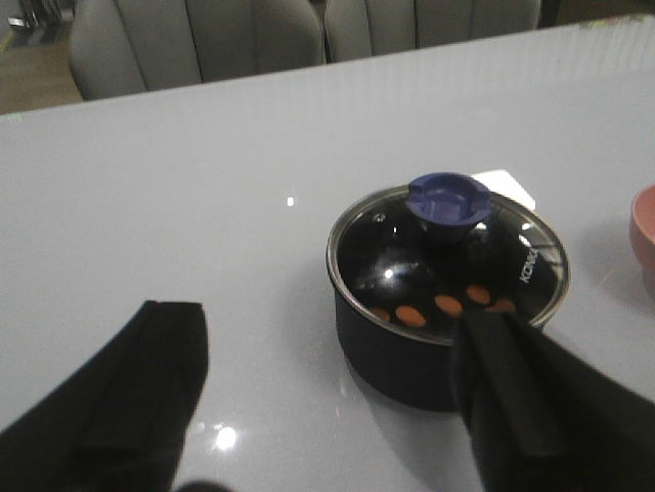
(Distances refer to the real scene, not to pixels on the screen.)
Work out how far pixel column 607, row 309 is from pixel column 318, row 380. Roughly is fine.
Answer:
The distance of pixel column 607, row 309 from pixel column 318, row 380 is about 25 centimetres.
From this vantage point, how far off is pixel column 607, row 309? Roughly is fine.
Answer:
From where the picture was taken, pixel column 607, row 309 is about 43 centimetres away.
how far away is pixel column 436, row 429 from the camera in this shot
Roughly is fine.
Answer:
The estimated depth of pixel column 436, row 429 from the camera is 37 centimetres.
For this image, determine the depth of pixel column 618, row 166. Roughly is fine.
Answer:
From the viewpoint of this photo, pixel column 618, row 166 is 61 centimetres away.
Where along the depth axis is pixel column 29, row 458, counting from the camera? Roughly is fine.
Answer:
Pixel column 29, row 458 lies at roughly 6 centimetres from the camera.
